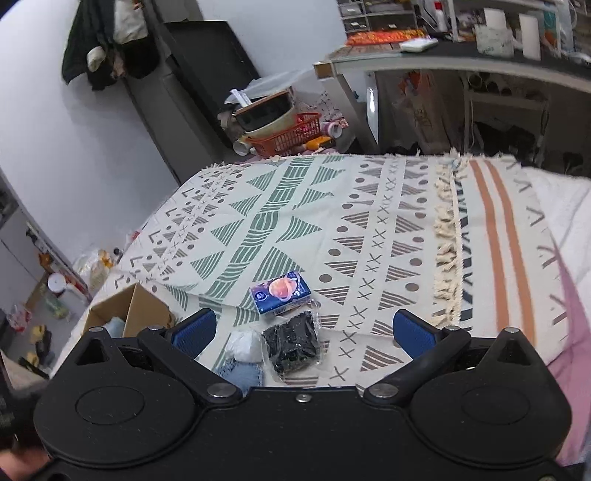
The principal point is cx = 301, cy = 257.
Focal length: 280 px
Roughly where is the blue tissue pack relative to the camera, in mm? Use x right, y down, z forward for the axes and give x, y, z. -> (-35, 66, 347)
